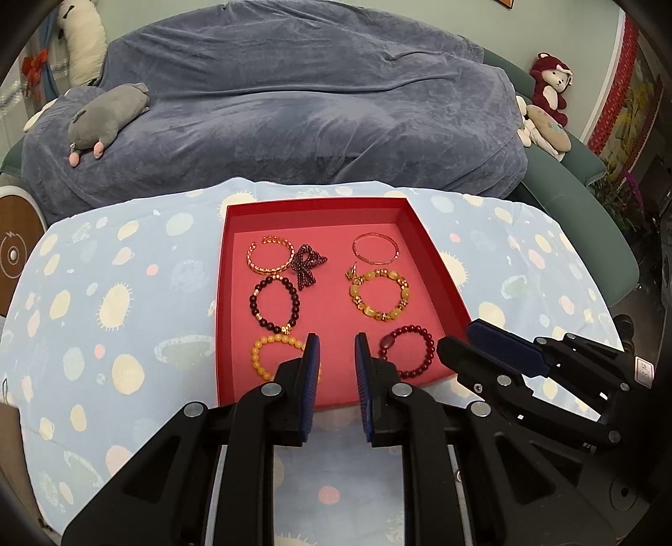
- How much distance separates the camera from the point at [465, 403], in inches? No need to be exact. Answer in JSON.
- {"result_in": 9}
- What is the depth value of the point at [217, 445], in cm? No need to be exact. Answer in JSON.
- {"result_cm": 6}
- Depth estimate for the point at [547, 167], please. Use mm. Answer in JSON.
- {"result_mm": 916}
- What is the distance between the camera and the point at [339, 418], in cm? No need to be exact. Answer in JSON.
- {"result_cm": 21}
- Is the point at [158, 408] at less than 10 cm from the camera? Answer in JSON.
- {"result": false}
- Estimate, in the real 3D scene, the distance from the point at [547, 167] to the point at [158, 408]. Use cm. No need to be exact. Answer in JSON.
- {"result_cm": 161}
